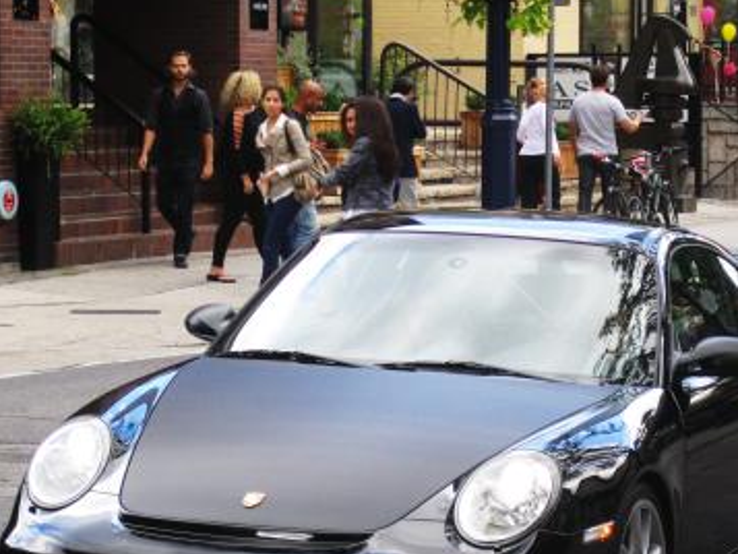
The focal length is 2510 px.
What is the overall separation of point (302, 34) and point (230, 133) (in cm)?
1330

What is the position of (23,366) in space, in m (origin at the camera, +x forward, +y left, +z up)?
(16.64, 2.28, -0.60)

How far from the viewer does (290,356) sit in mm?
8001

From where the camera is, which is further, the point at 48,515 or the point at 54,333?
the point at 54,333

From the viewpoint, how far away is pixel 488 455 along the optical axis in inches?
277

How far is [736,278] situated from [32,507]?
3.12 metres

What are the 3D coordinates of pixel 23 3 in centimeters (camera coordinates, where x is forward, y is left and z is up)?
(2305, 315, 250)

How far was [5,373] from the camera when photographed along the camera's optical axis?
16248mm

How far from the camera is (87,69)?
28.3 meters

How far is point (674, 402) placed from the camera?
7787mm

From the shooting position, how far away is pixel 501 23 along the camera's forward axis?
836 inches

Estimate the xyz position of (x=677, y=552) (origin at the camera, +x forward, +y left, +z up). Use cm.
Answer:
(767, -94, -85)

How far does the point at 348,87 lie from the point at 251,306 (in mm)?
26472

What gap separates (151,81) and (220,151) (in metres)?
3.51

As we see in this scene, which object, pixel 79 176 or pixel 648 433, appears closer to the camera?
pixel 648 433

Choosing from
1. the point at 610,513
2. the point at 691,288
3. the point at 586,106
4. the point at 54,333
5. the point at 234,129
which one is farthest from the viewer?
the point at 586,106

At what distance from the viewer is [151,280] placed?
22.7 meters

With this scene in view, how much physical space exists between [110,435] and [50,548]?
20.5 inches

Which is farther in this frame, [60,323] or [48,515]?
[60,323]

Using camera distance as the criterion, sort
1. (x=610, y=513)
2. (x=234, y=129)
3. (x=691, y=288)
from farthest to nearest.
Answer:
(x=234, y=129), (x=691, y=288), (x=610, y=513)

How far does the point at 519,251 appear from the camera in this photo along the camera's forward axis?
8350 millimetres

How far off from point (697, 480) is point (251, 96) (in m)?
14.7

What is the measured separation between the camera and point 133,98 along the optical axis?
28.0 meters
